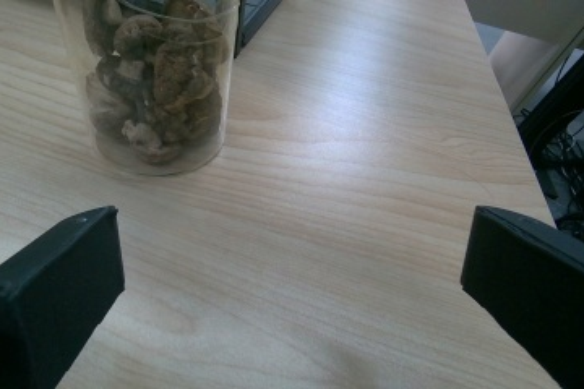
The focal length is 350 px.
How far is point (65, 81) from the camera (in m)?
0.193
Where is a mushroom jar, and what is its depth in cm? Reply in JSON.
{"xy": [151, 46], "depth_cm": 12.6}
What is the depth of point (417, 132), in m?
0.212
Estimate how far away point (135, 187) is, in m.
0.153
